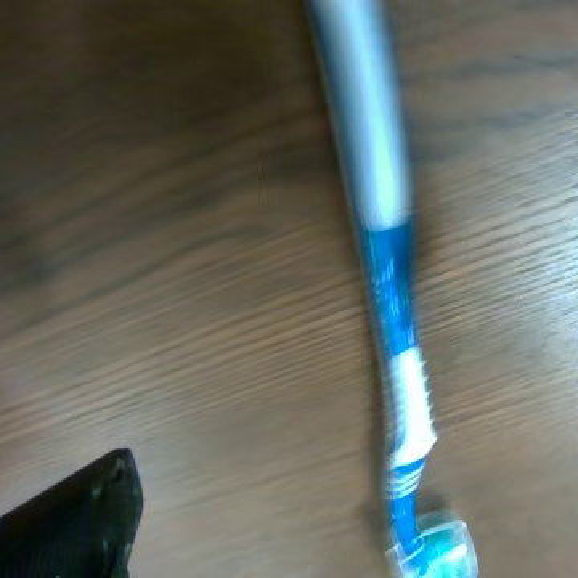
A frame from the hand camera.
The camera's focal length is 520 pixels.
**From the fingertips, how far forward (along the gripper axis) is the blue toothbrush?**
About 0.042 m

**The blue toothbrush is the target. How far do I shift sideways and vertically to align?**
Right 0.024 m; down 0.070 m

